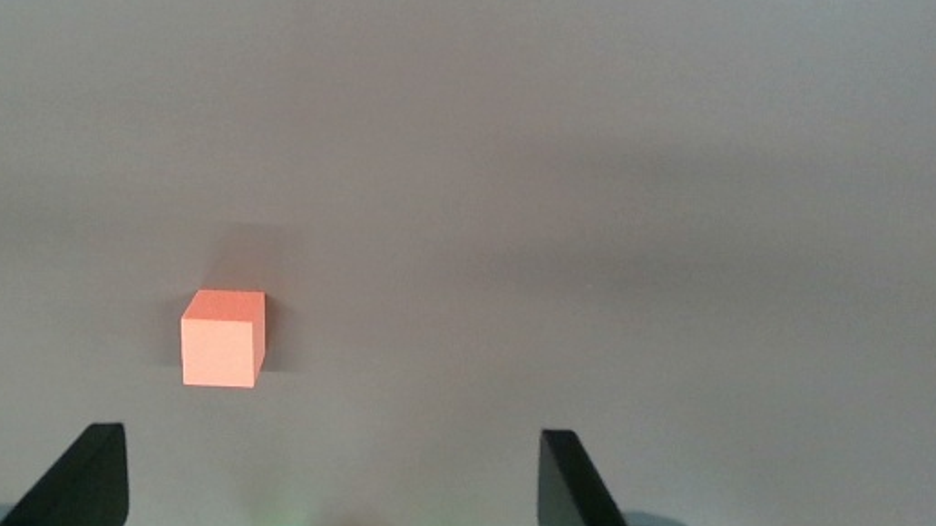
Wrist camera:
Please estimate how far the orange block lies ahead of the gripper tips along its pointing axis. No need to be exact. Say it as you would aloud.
Sixteen inches.
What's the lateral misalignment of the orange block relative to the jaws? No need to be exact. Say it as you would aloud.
Left by five inches.
